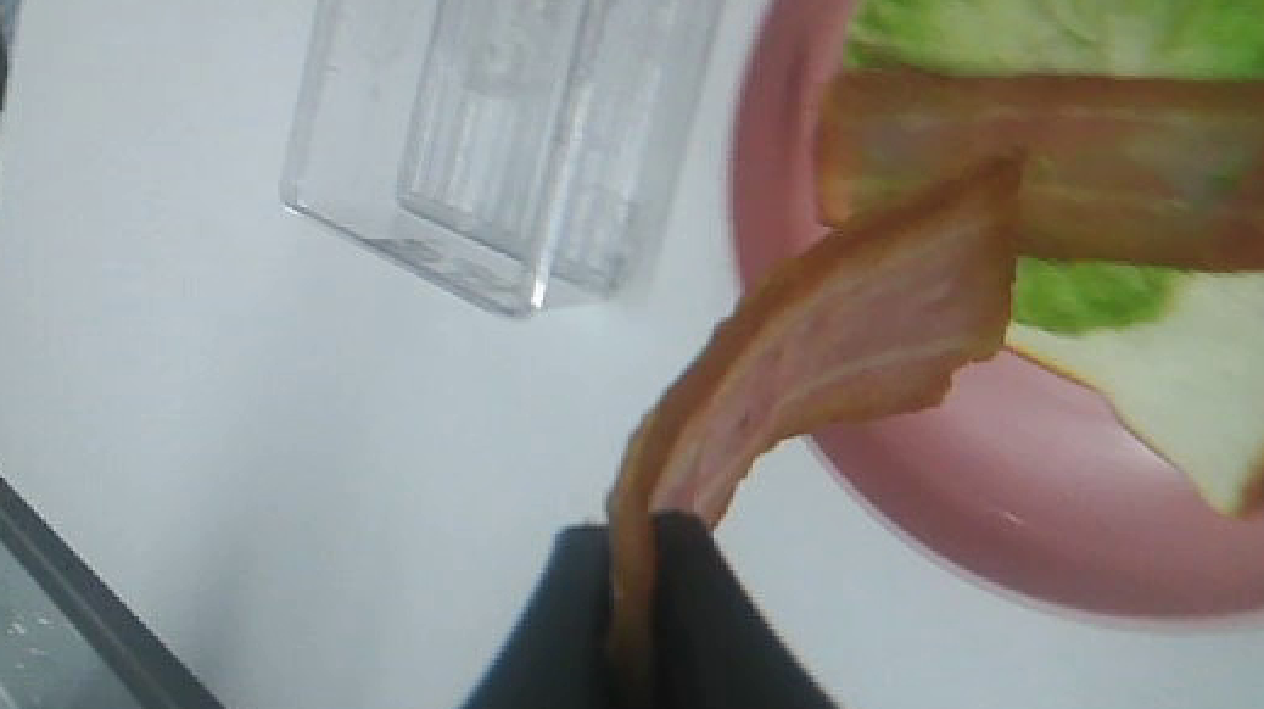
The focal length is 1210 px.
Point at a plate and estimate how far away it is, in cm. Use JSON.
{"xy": [1016, 481], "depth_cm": 32.1}
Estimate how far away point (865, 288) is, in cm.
16.2
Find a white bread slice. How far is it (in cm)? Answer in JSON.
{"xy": [1223, 383], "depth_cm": 27.5}
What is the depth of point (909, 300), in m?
0.17
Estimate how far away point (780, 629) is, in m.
0.37
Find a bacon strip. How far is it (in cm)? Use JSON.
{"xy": [1206, 176], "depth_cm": 27.1}
